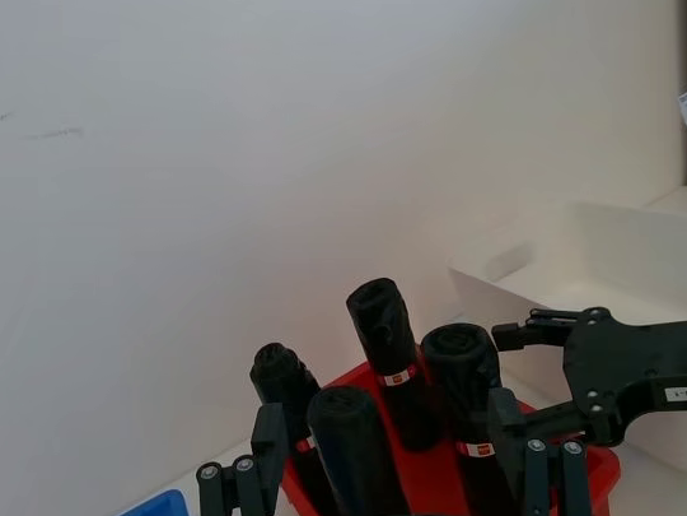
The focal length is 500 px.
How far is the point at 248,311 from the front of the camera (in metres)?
0.518

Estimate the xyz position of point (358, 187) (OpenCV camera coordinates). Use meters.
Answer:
(0.016, -0.077, 0.548)

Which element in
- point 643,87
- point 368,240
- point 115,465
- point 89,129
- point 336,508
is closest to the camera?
point 336,508

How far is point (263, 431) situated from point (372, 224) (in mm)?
411

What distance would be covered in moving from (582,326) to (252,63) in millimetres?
367

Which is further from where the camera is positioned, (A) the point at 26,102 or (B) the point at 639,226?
(B) the point at 639,226

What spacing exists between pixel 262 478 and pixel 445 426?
7.73 inches

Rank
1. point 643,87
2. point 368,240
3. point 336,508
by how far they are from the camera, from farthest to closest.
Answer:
point 643,87, point 368,240, point 336,508

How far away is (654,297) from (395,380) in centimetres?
31.4

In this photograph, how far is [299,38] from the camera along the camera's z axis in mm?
488

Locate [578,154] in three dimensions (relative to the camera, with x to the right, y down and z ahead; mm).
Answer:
(335, -147, 696)

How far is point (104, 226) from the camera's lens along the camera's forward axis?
443mm

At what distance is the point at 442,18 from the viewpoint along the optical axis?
1.820 feet

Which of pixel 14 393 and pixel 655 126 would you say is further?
pixel 655 126

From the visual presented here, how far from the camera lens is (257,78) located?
0.478 meters

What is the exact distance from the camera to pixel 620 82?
0.707 meters

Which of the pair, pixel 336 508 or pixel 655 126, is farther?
pixel 655 126

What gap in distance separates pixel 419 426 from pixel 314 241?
0.216 meters

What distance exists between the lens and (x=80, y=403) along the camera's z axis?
461 mm

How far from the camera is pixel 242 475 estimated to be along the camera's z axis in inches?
6.11

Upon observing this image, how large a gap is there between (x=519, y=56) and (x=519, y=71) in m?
0.018

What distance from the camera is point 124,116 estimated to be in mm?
433

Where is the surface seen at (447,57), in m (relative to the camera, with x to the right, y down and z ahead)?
(0.120, -0.231, 0.568)
